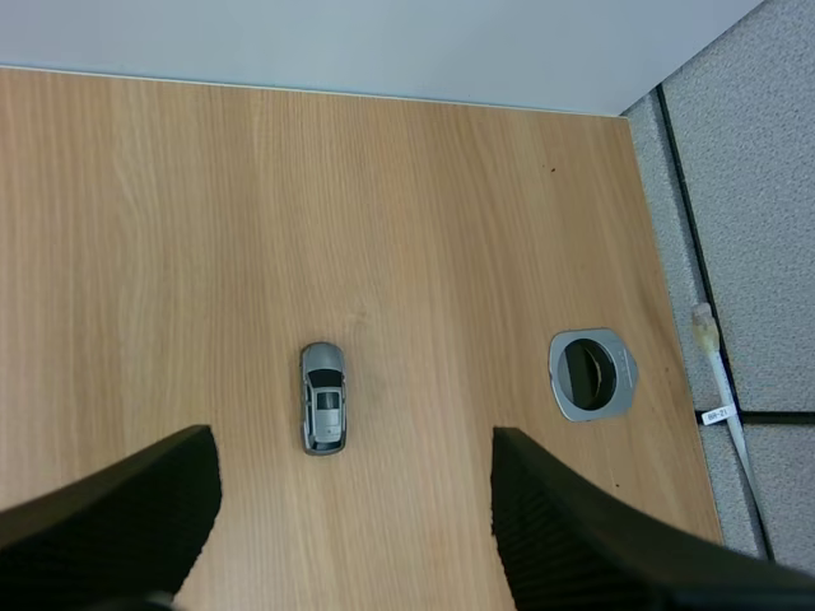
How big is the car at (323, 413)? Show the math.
Real size ≈ 6.7 cm
Opposite edges: (322, 342), (324, 454)
Size in the image = √((324 - 322)² + (454 - 342)²) = 112 px
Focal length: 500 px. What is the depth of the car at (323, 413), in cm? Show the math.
Distance = focal length · real size / size in the image = 500 · 6.7 / 112 = 29.9 cm
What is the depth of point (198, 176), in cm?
31.3
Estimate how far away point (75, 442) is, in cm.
26.5
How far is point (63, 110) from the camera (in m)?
0.294
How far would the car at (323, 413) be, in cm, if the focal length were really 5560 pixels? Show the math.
Distance = focal length · real size / size in the image = 5560 · 6.7 / 112 = 332.6 cm
